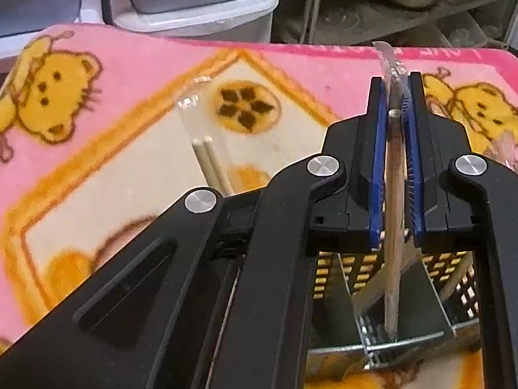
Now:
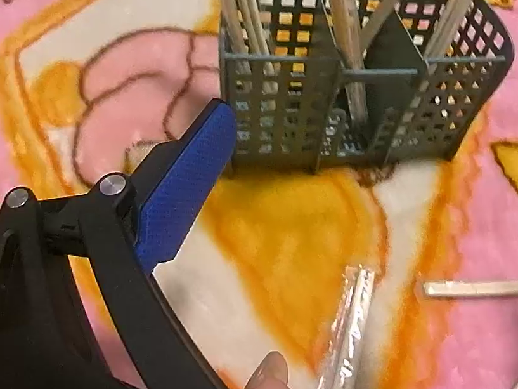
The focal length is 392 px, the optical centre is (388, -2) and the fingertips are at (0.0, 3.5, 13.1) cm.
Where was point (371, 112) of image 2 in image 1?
[401, 326]
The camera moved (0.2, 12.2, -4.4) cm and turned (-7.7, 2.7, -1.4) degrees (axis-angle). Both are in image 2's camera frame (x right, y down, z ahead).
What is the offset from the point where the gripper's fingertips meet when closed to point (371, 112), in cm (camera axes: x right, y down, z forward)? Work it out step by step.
Same point in image 1: (401, 326)
Lens distortion: too large to triangulate
Depth by eye ≈ 24.8 cm
Right of the camera ≈ -1.1 cm
Down from the camera ≈ 7.4 cm
From the fingertips = (right, down, depth) - fingertips = (-1.1, 7.4, 24.8) - (0.0, 3.5, 13.1) = (-1.1, 3.9, 11.7) cm
Between the fingers? no
